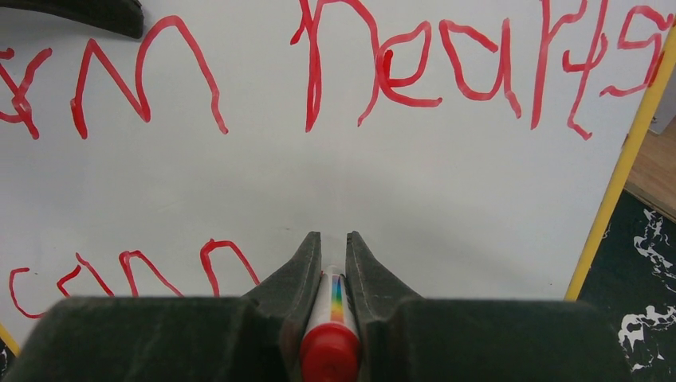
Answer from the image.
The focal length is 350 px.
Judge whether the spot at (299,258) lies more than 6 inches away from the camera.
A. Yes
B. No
B
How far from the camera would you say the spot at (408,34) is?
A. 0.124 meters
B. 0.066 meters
A
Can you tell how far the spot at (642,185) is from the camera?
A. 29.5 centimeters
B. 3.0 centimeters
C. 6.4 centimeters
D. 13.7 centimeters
A
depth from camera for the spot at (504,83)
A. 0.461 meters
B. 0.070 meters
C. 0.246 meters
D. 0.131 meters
D
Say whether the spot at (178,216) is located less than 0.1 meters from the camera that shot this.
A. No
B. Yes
A
